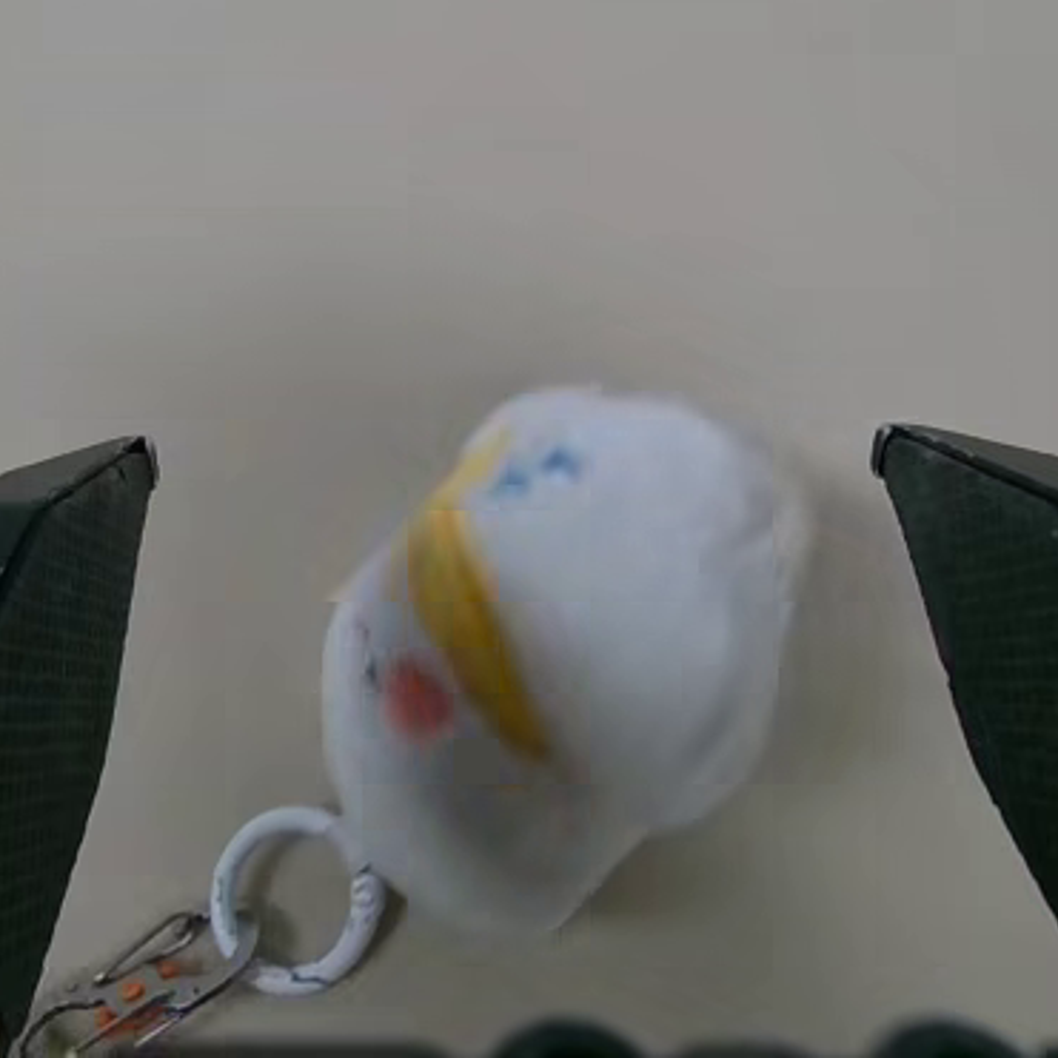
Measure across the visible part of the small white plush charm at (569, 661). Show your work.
Real size: about 4.8 cm
Edges: (409, 524), (725, 795)
Size in pixels = sqrt((725 - 409)^2 + (795 - 524)^2) = 416 px
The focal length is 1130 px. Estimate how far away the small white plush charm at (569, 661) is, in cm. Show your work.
Distance = focal length * real size / size in pixels = 1130 * 4.8 / 416 = 13.0 cm
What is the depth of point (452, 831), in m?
0.130
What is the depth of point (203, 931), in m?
0.149
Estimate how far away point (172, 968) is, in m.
0.146
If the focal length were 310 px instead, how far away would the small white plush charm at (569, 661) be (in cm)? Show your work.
Distance = focal length * real size / size in pixels = 310 * 4.8 / 416 = 3.6 cm
